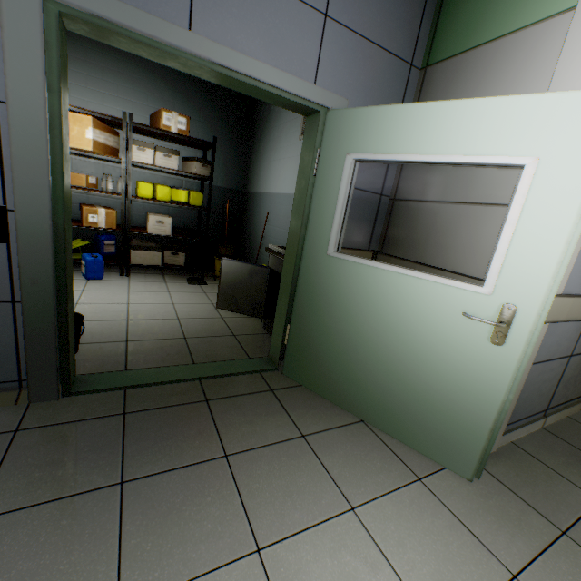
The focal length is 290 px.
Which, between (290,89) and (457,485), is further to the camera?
(290,89)

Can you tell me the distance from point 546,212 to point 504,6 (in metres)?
1.46

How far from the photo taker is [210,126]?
200 inches

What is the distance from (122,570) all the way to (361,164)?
2675mm

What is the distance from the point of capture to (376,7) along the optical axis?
2006mm

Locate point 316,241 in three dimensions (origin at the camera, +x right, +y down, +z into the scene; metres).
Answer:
(0.19, -0.36, 2.13)

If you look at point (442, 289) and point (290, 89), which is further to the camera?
point (290, 89)

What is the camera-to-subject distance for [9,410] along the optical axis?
167cm

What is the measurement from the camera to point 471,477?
5.49 feet

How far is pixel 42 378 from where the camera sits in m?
1.74

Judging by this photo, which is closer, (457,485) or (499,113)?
(499,113)

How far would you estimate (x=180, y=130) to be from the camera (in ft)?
14.0

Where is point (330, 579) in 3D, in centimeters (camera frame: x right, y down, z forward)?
(16, 113, 114)

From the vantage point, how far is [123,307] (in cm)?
335

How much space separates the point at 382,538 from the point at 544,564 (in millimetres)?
753

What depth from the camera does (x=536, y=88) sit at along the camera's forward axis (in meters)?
1.64

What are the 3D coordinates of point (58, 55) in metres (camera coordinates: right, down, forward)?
(-1.10, -1.12, 1.38)

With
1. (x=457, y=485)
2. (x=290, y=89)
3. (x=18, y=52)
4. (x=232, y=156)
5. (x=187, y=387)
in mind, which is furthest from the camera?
(x=232, y=156)

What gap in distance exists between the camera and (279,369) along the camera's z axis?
8.37 ft

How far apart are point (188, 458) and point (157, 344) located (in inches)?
53.4

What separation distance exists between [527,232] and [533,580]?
154 cm

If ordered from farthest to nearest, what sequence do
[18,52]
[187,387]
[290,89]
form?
[187,387], [290,89], [18,52]

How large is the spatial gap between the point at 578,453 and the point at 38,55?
4.08 meters
